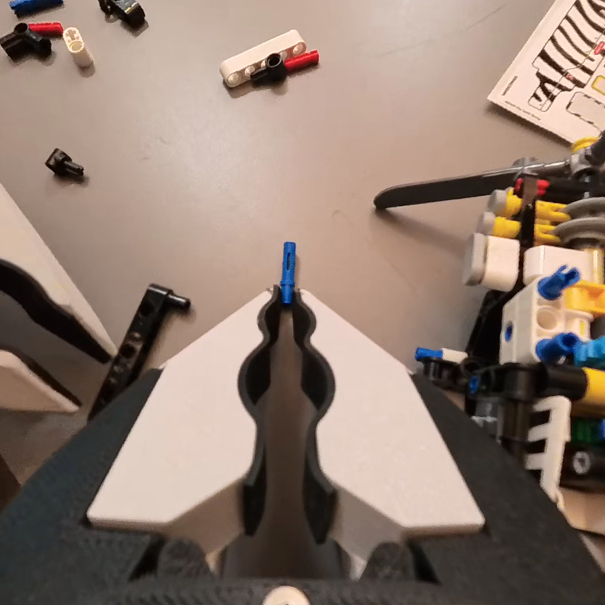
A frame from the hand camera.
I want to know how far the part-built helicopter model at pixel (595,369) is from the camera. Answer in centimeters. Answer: 8.9 centimeters.
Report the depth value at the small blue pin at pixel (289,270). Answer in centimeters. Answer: 15.4 centimeters.
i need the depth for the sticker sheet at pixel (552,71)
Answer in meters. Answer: 0.188 meters.
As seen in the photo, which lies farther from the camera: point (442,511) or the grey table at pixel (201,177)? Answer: The grey table at pixel (201,177).
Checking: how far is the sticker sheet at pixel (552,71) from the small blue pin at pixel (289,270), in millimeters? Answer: 145 millimeters.
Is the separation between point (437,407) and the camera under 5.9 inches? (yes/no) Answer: Yes.
